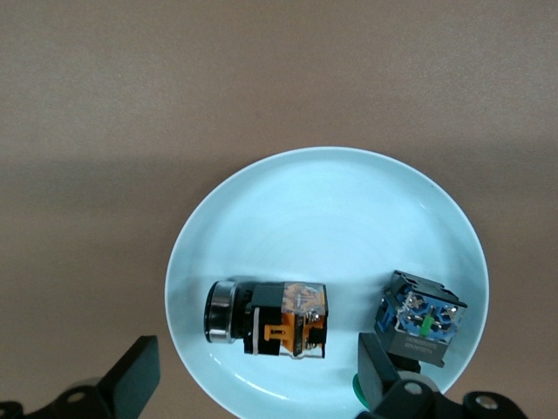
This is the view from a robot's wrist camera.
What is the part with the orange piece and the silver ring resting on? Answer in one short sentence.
It is resting on a round, pale blue dish.

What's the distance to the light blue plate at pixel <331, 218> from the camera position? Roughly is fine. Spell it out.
twenty centimetres

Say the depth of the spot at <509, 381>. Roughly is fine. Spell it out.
twenty-two centimetres

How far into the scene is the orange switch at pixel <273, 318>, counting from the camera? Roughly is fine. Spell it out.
eighteen centimetres

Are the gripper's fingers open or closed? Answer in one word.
Open

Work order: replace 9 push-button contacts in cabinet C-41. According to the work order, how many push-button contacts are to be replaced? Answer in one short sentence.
The work order says to replace 9 push-button contacts.

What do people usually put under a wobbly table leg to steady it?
A folded piece of paper or card

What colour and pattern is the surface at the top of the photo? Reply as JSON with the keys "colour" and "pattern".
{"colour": "brown", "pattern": "plain"}

